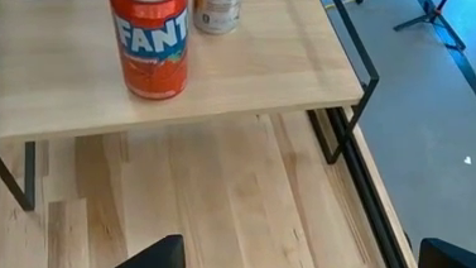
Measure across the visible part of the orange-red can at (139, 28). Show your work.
Physical span ≈ 6.0 cm
Edges: (115, 28), (186, 28)
Span in the image = 186 − 115 = 71 px
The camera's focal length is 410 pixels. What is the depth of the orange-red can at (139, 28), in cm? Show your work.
Depth = focal length × physical span / span in the image = 410 × 6.0 / 71 = 34.6 cm
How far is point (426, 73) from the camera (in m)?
2.068
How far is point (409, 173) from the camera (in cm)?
172.3
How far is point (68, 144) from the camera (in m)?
0.551
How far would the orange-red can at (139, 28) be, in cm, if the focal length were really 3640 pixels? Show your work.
Depth = focal length × physical span / span in the image = 3640 × 6.0 / 71 = 307.6 cm
